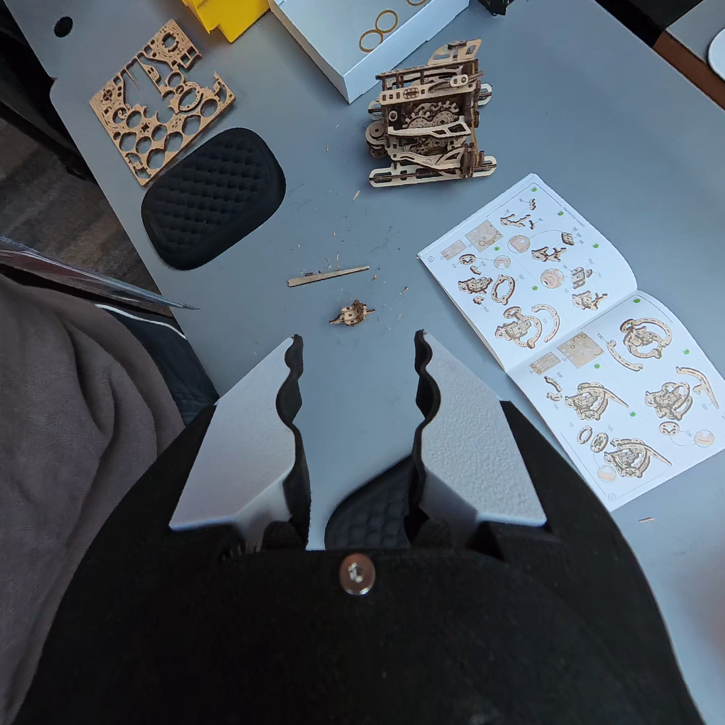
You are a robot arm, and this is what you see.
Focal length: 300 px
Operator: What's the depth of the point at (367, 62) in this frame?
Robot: 0.328 meters
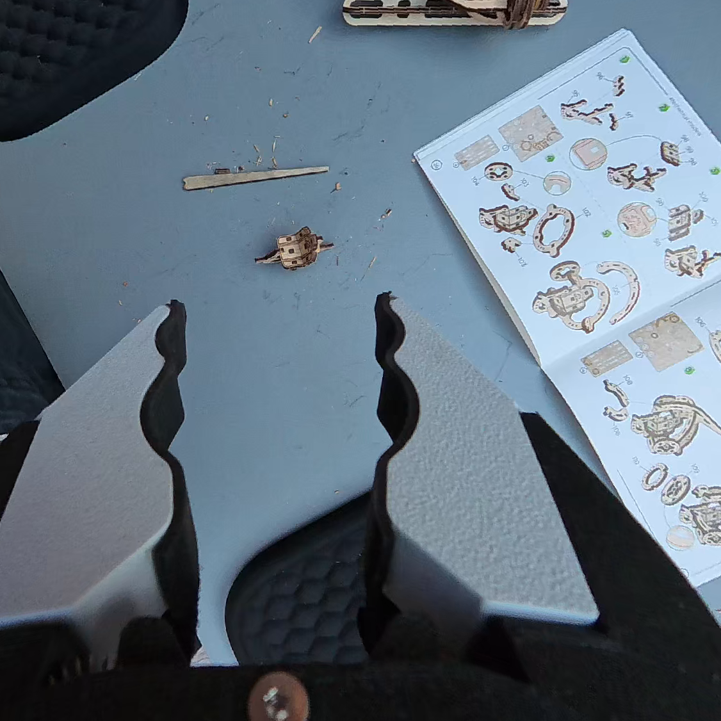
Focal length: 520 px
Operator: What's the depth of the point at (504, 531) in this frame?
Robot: 0.076 meters
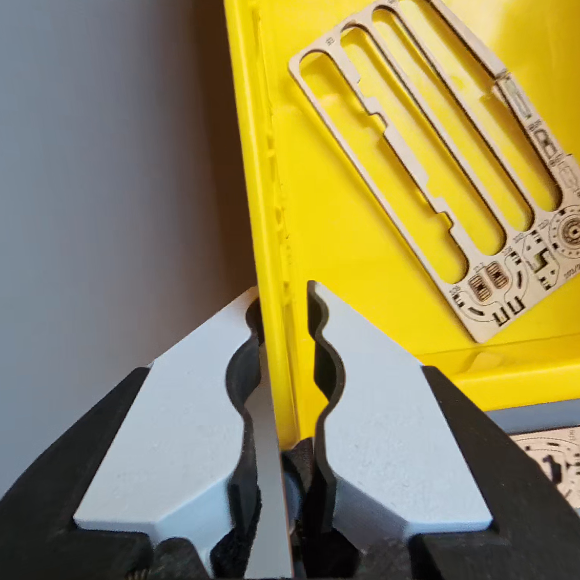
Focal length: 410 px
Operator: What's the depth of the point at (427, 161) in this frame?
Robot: 0.210 meters
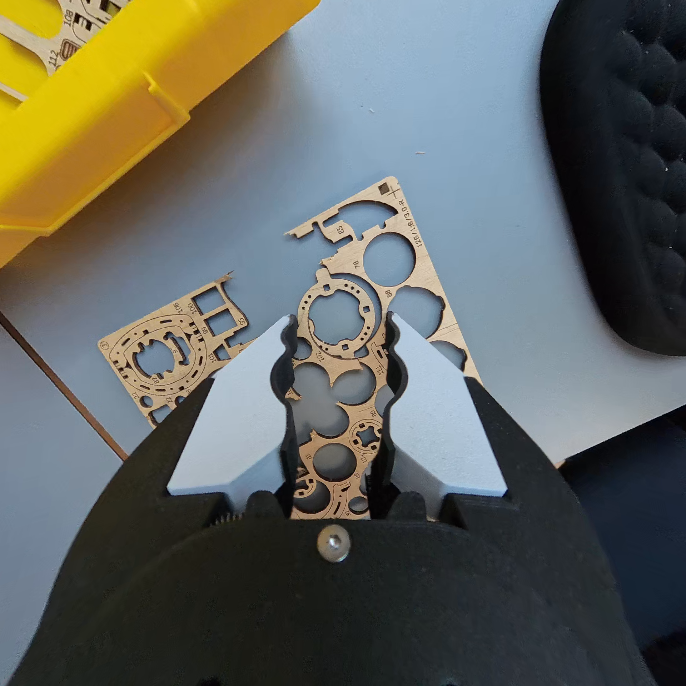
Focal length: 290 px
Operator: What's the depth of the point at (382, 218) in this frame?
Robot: 0.142 meters
